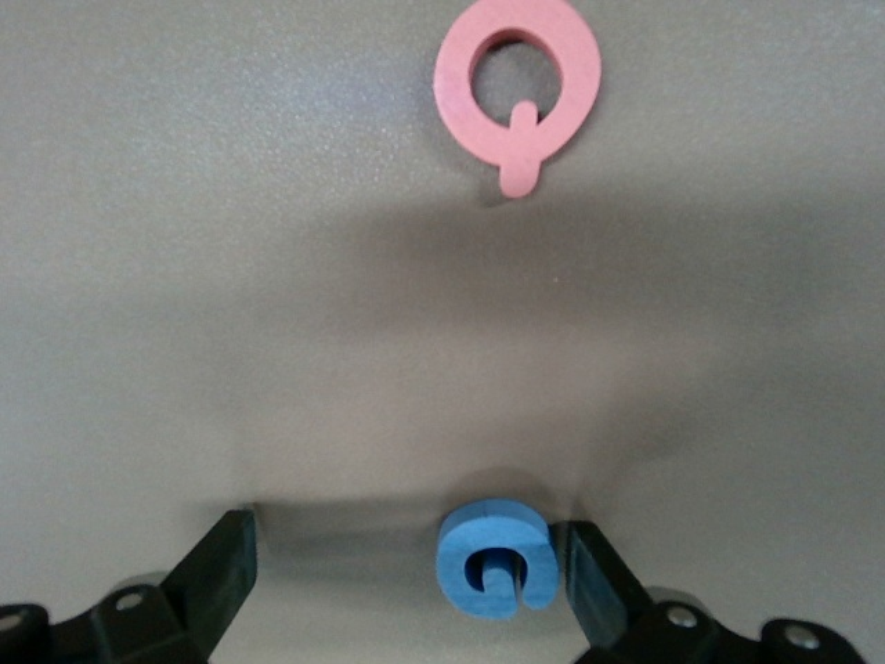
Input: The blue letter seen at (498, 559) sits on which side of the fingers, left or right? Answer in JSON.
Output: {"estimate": "right"}
